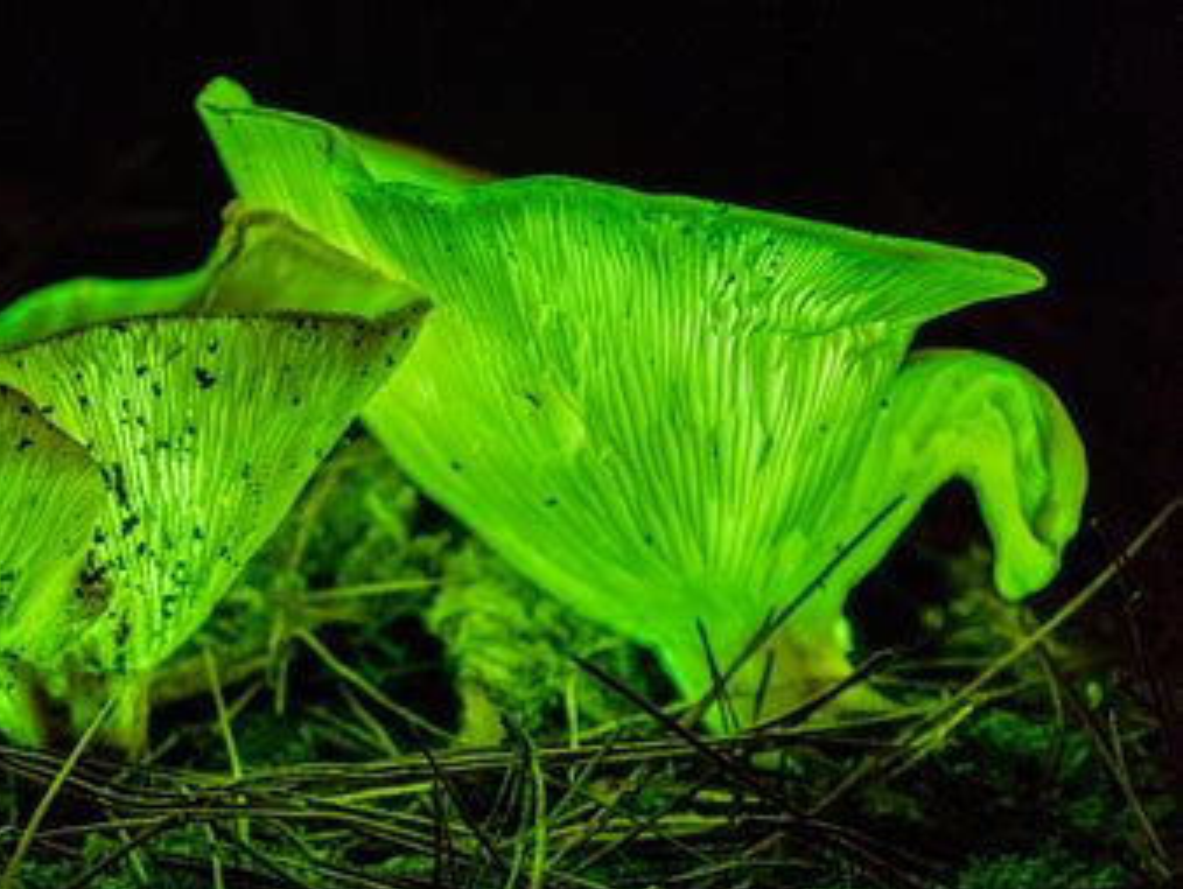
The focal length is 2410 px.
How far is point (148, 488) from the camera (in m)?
0.373
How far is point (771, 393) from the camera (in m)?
0.392
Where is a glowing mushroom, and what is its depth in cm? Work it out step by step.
Position in the image: (677, 397)
Endpoints: (201, 110), (1055, 558)
Span in pixels = √((1055 − 201)² + (558 − 110)²) = 964 px
Physical span ≈ 16.0 cm
Depth = focal length × physical span ÷ span in pixels = 2410 × 16.0 ÷ 964 = 40.0 cm
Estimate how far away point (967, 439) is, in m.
0.408
